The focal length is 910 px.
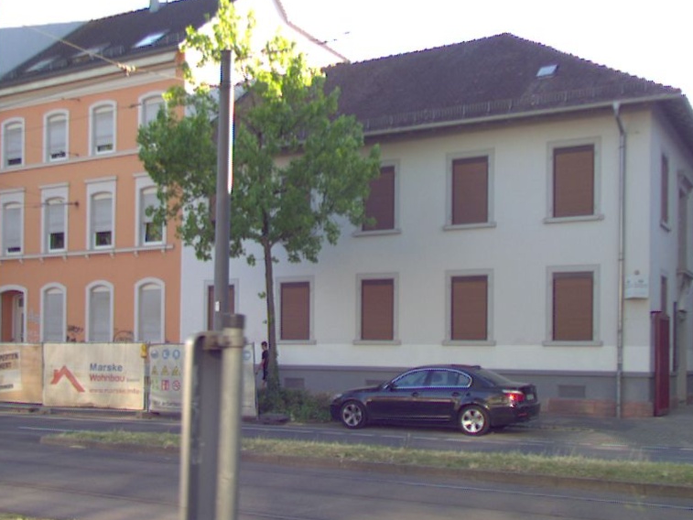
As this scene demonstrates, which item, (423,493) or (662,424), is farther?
(662,424)

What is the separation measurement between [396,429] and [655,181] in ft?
31.2

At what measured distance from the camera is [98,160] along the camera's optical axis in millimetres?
32908

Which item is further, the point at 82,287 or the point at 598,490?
the point at 82,287

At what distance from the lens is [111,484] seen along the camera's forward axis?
36.4 feet

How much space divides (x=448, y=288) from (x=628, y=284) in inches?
190

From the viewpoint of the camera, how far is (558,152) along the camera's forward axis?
83.0 ft

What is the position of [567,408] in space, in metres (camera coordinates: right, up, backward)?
(5.74, -3.83, -24.42)

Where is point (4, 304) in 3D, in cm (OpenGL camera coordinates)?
(-1351, -168, -3483)

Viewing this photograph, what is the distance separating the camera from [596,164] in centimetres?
2478

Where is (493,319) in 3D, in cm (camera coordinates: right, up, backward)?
(400, -164, -2558)

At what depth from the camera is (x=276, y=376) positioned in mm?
23601

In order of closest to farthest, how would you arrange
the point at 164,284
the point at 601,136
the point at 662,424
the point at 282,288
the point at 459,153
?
1. the point at 662,424
2. the point at 601,136
3. the point at 459,153
4. the point at 282,288
5. the point at 164,284

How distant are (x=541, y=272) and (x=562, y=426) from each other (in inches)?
178

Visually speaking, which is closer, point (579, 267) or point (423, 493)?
point (423, 493)

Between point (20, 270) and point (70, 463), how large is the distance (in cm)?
2250

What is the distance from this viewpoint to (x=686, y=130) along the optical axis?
1052 inches

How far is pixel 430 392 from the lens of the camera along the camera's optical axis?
65.9 ft

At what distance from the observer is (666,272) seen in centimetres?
2618

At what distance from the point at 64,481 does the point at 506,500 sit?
552 centimetres

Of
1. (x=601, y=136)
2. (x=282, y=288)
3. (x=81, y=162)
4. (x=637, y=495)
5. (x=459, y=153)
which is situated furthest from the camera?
(x=81, y=162)

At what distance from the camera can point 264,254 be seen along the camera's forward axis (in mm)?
23821

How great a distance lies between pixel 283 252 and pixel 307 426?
8008 mm
